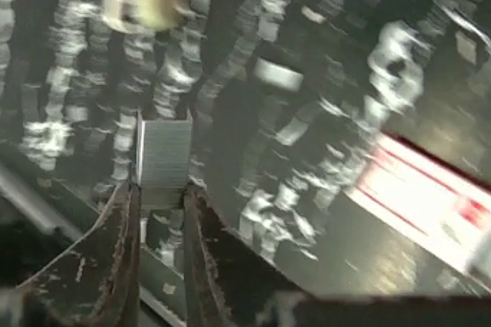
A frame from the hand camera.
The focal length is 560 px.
The breadth of the white-and-red labelled box seen at (414, 194) is about 4 cm.
The span of the white-and-red labelled box seen at (414, 194) along its longest direction is 7 cm.
The white-and-red labelled box seen at (414, 194) lies at roughly 28 cm from the camera.
